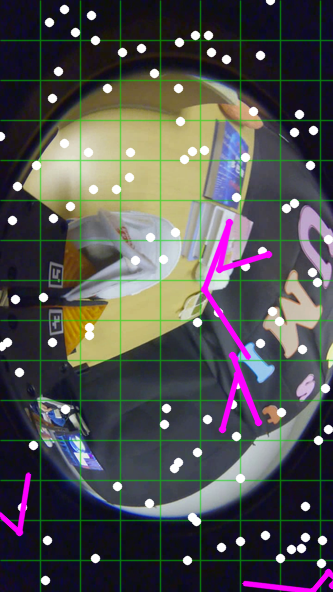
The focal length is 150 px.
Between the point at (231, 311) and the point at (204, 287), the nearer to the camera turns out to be the point at (204, 287).
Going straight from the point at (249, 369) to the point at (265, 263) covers 25in.
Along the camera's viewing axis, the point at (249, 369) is 28in out.
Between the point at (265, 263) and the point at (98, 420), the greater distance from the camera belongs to the point at (98, 420).
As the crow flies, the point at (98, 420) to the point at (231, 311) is 47in.
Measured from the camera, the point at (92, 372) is 35in away.
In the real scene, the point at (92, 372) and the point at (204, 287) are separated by 40in, point to point.
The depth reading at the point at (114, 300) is 15in.
